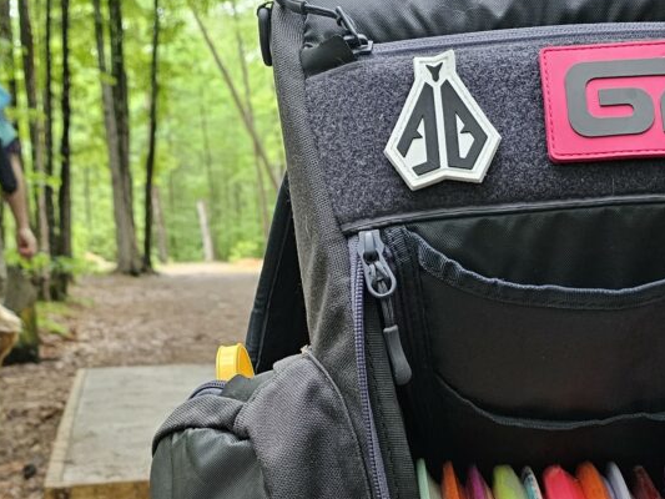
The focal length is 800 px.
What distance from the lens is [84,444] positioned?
4501 mm

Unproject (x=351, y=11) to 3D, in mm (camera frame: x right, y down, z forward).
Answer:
(24, -305, 1011)

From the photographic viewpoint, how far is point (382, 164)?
956 millimetres

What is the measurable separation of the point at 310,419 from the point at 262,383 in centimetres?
12

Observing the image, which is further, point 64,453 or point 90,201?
point 90,201

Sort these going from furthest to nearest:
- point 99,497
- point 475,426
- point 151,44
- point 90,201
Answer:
point 90,201 > point 151,44 > point 99,497 > point 475,426

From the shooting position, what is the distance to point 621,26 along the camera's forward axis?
0.94 metres

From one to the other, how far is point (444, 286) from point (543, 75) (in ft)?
0.91

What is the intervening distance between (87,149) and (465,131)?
16277 millimetres

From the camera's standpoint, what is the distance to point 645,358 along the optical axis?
1.00 meters

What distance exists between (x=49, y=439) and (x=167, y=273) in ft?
46.1

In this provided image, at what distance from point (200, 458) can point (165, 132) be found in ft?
117

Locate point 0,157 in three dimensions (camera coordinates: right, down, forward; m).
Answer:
(-1.77, -0.49, 4.30)

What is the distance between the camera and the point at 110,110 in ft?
50.3

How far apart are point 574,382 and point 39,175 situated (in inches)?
317

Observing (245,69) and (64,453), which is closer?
(64,453)

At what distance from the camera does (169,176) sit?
40058 mm

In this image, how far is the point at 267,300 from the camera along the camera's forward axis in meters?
1.39

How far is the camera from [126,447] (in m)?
4.45

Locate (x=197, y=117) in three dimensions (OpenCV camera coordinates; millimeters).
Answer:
(-6324, -6207, 37531)

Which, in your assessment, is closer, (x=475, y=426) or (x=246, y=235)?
(x=475, y=426)

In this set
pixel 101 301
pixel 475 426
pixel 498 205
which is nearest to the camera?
pixel 498 205

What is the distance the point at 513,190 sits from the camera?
36.7 inches
